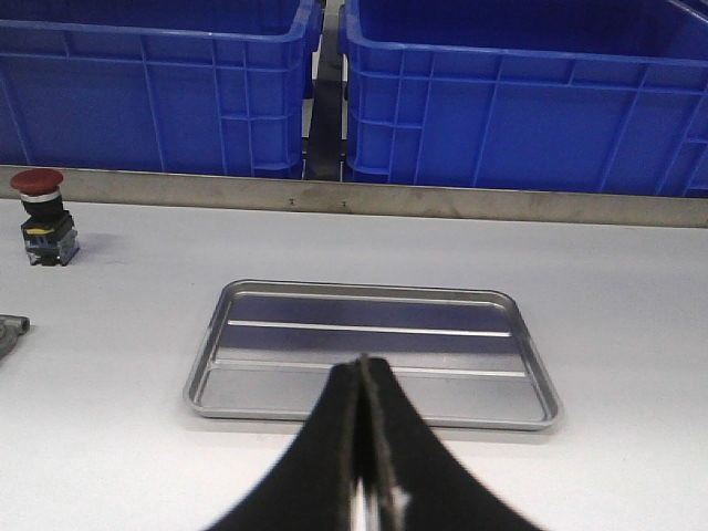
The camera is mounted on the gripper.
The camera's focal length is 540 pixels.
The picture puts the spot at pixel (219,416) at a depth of 13.1 in.
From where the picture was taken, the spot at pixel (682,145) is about 21.7 in away.
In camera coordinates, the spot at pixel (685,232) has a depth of 23.4 in.
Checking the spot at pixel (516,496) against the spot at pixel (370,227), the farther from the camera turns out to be the spot at pixel (370,227).
